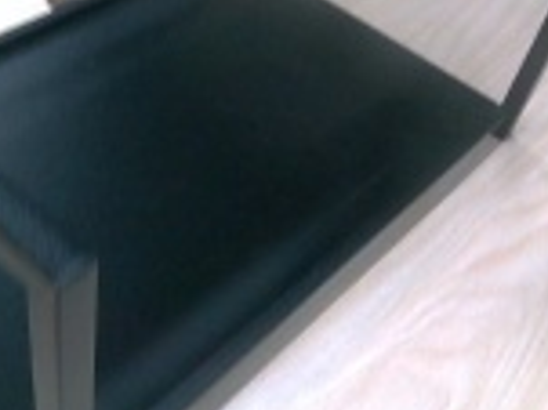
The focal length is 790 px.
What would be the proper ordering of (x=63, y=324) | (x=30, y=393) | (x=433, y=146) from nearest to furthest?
(x=63, y=324) < (x=30, y=393) < (x=433, y=146)

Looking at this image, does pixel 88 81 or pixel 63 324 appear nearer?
pixel 63 324

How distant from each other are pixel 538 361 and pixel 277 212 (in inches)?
4.74

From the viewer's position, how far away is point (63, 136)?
347 millimetres

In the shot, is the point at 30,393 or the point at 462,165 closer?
the point at 30,393

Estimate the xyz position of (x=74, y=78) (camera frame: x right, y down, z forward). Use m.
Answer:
(-0.096, -0.061, 0.375)

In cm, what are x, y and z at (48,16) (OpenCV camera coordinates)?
(-11.3, -9.5, 39.3)

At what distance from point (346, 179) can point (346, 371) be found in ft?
0.32

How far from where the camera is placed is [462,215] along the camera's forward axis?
1.198 feet

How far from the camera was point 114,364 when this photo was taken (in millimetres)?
272

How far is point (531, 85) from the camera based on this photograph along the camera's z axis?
394 mm

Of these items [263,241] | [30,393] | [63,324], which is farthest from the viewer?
[263,241]

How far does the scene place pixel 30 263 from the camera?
0.489 feet

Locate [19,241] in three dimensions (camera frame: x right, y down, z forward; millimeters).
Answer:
(-48, 7, 149)

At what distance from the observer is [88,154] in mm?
342

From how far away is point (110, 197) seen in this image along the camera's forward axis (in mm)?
327

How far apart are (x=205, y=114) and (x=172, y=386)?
0.15 meters

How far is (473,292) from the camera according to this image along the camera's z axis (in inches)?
13.10

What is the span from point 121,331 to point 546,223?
205mm

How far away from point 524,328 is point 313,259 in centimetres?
9.0

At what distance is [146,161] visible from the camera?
34.5cm

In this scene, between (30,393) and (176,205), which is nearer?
(30,393)

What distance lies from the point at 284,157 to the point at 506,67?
17.3cm
